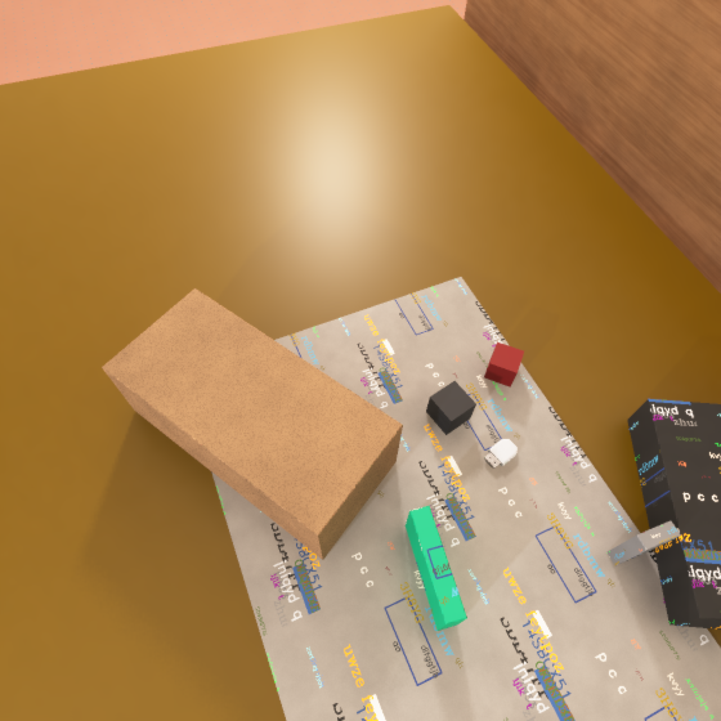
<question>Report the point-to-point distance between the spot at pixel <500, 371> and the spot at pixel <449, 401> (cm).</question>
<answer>7.2</answer>
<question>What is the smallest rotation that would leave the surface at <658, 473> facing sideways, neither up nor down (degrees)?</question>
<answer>1</answer>
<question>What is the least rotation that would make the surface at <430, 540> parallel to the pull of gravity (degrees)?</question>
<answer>90</answer>
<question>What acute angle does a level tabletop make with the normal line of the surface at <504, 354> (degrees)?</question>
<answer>90</answer>
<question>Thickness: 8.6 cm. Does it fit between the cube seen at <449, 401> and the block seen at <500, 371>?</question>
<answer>No</answer>
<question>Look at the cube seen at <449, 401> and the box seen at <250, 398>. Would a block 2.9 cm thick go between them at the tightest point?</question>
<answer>Yes</answer>
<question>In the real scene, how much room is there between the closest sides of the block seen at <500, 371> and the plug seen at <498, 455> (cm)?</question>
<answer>6.3</answer>
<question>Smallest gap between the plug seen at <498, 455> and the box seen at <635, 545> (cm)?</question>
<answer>11.4</answer>
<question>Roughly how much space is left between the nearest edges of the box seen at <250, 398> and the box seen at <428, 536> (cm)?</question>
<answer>4.2</answer>
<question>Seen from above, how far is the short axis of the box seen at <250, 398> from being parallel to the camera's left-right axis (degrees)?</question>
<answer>55</answer>
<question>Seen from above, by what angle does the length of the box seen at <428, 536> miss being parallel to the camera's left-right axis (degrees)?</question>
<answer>75</answer>
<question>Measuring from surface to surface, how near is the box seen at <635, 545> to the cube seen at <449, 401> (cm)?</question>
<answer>17.2</answer>
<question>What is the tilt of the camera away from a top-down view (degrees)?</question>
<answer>32</answer>
